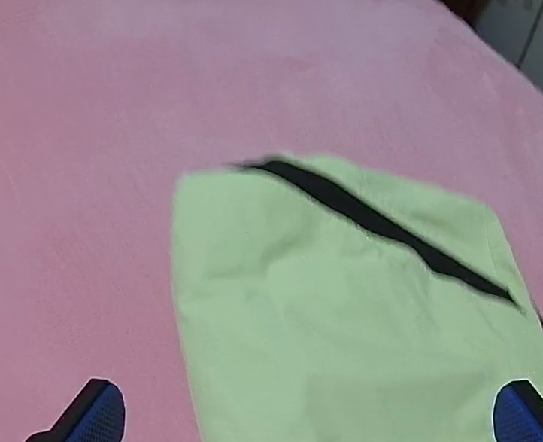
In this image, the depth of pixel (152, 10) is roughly 31in.
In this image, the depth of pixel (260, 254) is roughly 15in.
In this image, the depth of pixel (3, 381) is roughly 13in.
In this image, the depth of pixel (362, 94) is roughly 25in.
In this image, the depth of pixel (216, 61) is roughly 27in.
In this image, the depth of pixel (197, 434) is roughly 13in.
